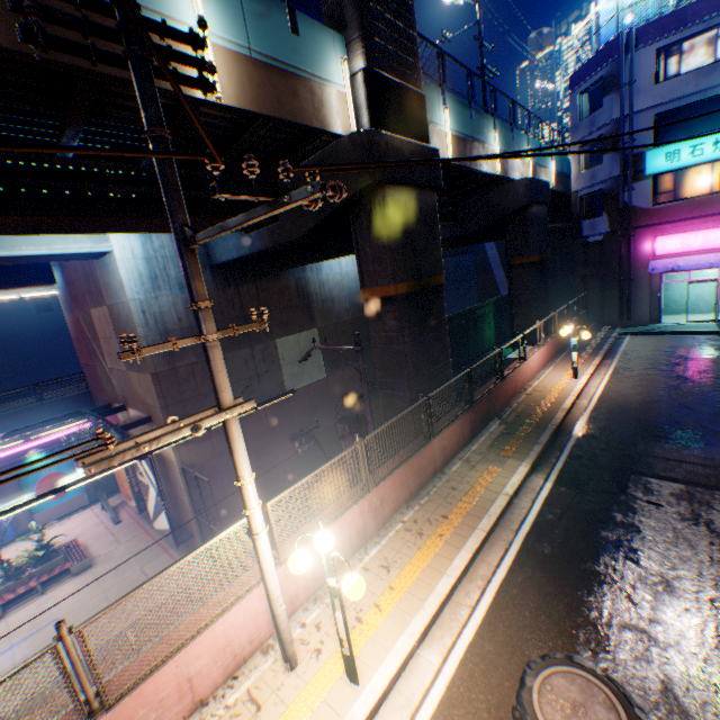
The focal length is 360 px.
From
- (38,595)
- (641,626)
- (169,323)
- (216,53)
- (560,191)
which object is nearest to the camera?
(641,626)

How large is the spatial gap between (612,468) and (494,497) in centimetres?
339

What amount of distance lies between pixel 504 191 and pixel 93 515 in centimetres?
3083

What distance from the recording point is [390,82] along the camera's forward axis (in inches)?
404

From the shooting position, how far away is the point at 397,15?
1049 cm

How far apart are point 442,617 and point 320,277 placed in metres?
18.1

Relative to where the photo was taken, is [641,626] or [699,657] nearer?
[699,657]

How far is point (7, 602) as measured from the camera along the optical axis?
51.9 ft

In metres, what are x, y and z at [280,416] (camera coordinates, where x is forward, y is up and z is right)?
(19.44, -3.07, -4.28)

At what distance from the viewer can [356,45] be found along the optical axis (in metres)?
9.67

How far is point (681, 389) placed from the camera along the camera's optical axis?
42.5 ft

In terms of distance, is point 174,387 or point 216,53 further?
point 174,387

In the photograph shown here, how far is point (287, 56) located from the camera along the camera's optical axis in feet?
27.8

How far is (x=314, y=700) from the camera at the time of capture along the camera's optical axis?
4.92m

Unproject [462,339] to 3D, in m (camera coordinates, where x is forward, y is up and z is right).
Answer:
(40.03, 2.31, 11.45)

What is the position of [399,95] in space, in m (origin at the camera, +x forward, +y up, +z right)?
(10.59, 7.80, 1.18)

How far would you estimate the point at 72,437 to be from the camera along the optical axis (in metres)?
22.3

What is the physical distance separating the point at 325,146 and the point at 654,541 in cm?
1282

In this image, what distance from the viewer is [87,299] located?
17.9 metres

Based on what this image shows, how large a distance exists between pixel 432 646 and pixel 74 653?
4729 mm

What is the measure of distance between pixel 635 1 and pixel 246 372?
28644 mm

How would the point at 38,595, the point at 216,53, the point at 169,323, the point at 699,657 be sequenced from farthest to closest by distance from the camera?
the point at 38,595 → the point at 169,323 → the point at 216,53 → the point at 699,657

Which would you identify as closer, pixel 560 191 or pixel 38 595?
pixel 38 595
